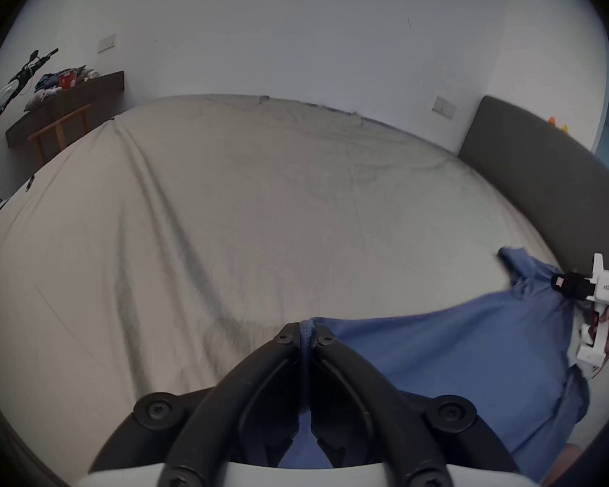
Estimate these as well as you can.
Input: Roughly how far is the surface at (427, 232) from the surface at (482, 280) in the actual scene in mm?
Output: About 133 mm.
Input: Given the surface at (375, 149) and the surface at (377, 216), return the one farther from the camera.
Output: The surface at (375, 149), it's more distant.
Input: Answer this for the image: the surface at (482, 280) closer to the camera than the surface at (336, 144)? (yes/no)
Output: yes
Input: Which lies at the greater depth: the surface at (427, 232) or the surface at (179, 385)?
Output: The surface at (427, 232) is deeper.
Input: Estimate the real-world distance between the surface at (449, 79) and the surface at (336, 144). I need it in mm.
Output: About 1047 mm, straight-line.
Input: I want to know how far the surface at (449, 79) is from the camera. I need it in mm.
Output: Depth: 747 mm.
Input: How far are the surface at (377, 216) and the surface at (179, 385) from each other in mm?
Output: 331 mm
